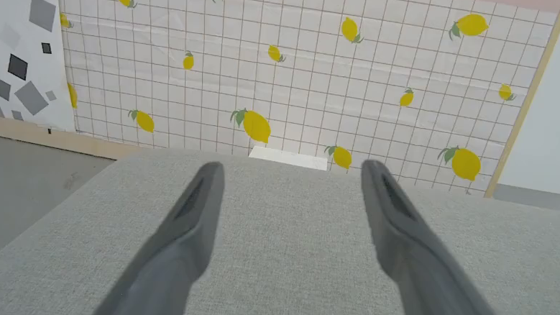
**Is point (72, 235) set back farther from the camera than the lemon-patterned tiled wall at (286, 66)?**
no

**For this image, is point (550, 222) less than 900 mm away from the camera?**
yes

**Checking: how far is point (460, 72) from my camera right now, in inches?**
roughly 33.3 in

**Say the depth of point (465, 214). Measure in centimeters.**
roughly 41.2 cm

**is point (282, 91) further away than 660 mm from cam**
yes

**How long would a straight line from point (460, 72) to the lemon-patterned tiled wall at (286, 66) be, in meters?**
roughly 0.427 m

